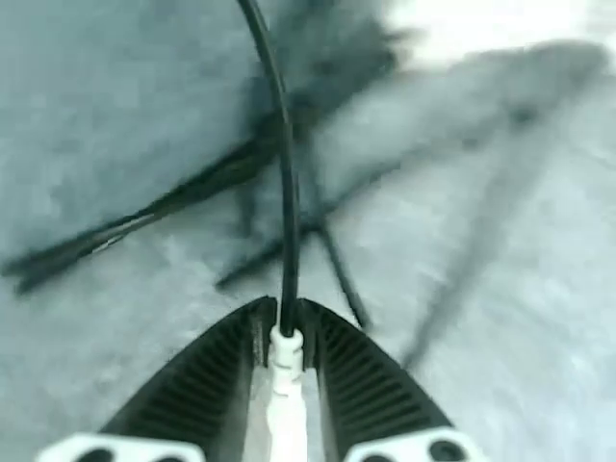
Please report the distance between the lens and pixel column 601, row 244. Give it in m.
Around 0.143 m.
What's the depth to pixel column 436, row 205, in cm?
Around 13.8 cm.
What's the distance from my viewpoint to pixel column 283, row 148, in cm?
Around 11.8 cm.
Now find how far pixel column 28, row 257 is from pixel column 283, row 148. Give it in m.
Around 0.087 m.
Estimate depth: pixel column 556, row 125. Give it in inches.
Around 5.3 in.
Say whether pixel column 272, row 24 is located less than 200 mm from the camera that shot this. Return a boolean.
True
